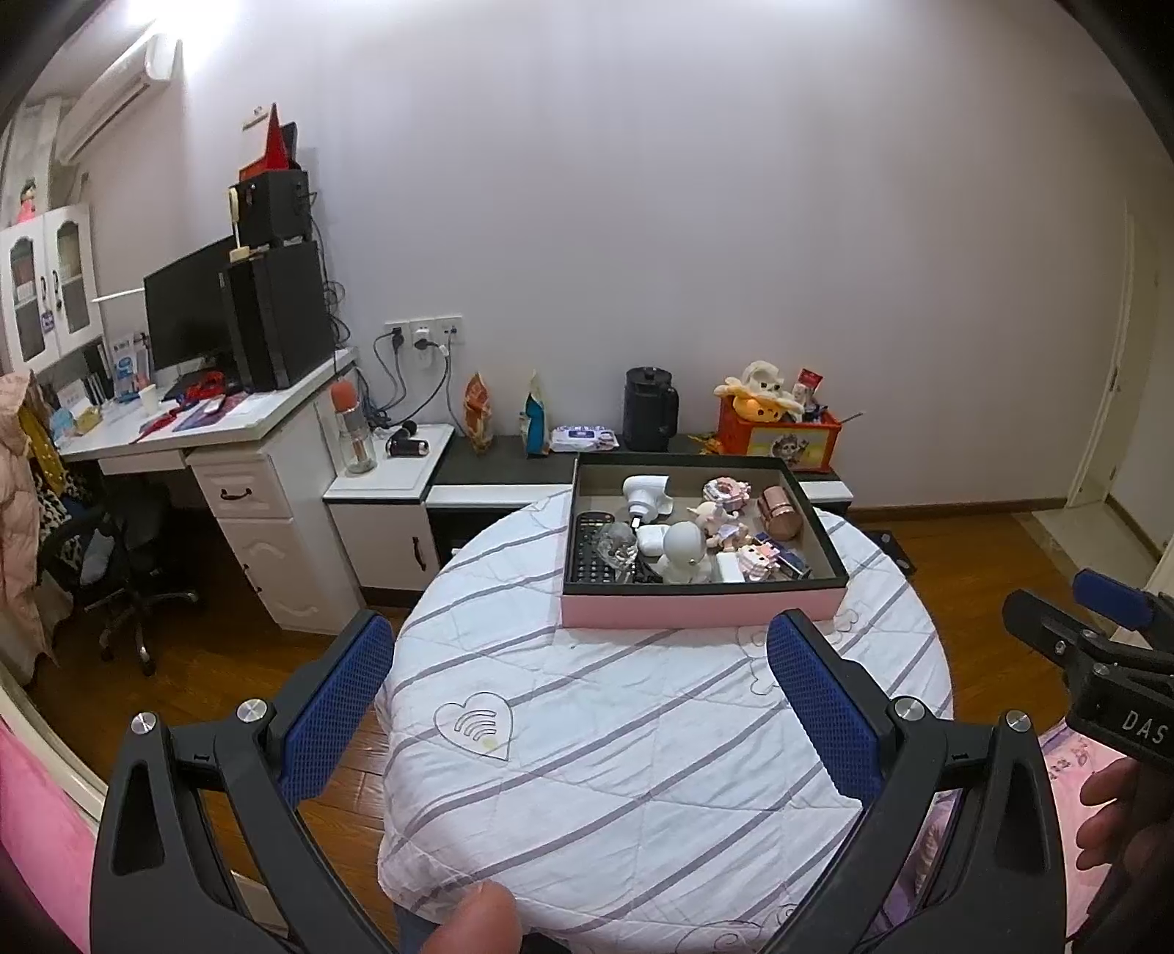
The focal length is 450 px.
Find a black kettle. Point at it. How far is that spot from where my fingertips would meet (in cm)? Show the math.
Where the fingertips would meet: pixel (575, 600), depth: about 13.1 cm
Black kettle: pixel (650, 398), depth: about 119.7 cm
Ahead = object depth - fingertip depth = 119.7 - 13.1 = 106.6 cm
Right of the fingertips: about 20.0 cm
Down from the fingertips: about -26.1 cm
Straight-line distance = sqrt(ahead^2 + right^2 + down^2) = sqrt(106.6^2 + 20.0^2 + (-26.1)^2) = 111.6 cm
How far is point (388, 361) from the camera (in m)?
1.28
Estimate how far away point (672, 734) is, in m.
0.32
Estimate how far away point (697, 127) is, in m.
0.92
